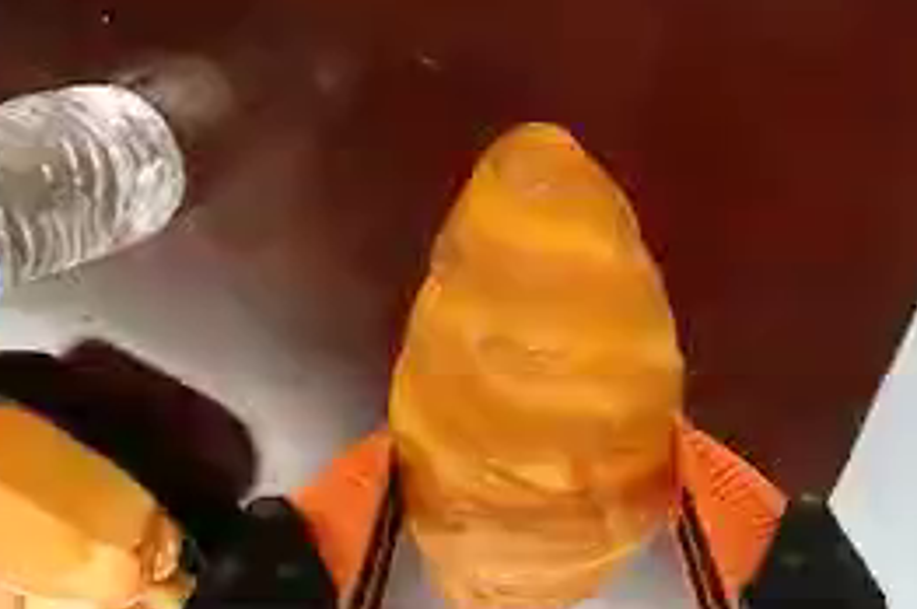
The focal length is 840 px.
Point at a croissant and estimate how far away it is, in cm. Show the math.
Position in the image: (537, 383)
Edge pixels: (393, 388), (680, 388)
Apparent size = 680 − 393 = 287 px
Actual size ≈ 6.0 cm
Distance = focal length × actual size ÷ apparent size = 840 × 6.0 ÷ 287 = 17.6 cm
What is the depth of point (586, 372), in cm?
16.7
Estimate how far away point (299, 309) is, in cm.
35.3
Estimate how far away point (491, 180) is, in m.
0.163
